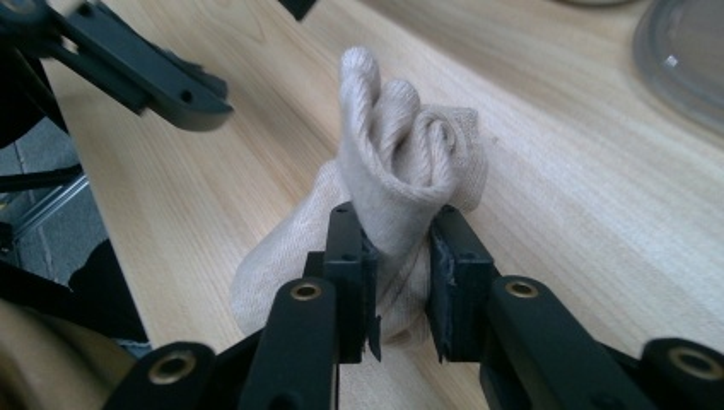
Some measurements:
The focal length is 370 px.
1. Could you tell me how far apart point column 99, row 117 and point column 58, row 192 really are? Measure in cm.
Around 131.3 centimetres, point to point.
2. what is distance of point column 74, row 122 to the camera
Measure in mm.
Close to 232 millimetres.
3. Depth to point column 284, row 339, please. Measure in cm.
I'd estimate 5.5 centimetres.
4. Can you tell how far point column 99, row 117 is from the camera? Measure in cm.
22.5 centimetres.
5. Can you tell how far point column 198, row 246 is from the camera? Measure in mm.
Roughly 165 millimetres from the viewpoint.
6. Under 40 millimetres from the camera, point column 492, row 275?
No.
